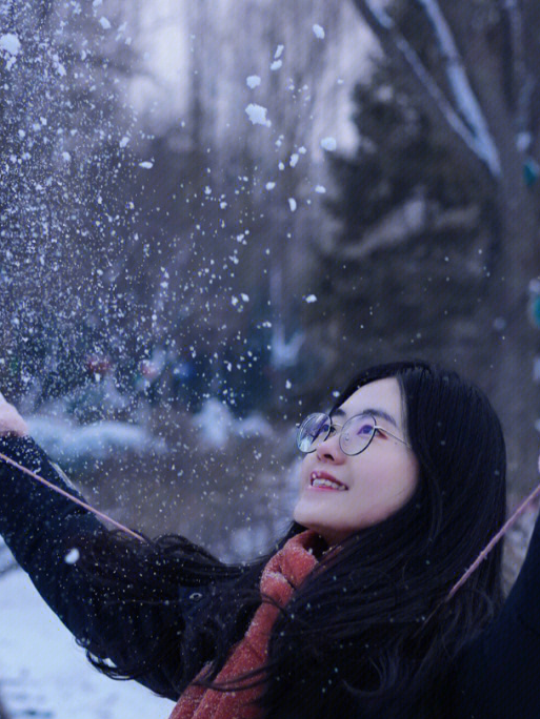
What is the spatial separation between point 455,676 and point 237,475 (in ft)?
15.0

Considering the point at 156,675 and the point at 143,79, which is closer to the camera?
the point at 156,675

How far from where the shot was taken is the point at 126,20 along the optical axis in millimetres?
3748

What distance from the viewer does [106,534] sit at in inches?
78.7

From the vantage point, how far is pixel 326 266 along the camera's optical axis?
1559 cm

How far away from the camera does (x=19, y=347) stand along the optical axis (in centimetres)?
324

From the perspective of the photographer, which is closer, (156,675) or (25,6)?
(156,675)

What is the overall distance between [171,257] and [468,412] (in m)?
1.72

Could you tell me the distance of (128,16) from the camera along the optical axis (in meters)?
3.84

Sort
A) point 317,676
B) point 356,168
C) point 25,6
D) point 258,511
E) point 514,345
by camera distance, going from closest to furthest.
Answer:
point 317,676 → point 25,6 → point 258,511 → point 514,345 → point 356,168

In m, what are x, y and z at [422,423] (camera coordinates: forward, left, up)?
(1.81, -0.20, -0.08)

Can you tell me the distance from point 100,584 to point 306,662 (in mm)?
412

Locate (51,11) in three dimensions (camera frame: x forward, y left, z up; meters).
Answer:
(3.09, 0.47, 0.74)

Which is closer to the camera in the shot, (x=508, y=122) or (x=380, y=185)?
(x=508, y=122)

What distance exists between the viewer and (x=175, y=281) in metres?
3.47

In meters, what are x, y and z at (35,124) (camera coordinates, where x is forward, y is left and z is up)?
(3.08, 0.51, 0.51)

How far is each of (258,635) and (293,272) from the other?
10.6 m

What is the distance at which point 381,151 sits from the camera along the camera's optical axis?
1876cm

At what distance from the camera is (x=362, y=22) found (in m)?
12.6

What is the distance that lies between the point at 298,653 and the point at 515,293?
10.5m

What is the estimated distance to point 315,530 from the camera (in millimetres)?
1868

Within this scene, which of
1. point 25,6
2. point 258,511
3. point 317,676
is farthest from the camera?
point 258,511

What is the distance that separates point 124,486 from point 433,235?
14.1m
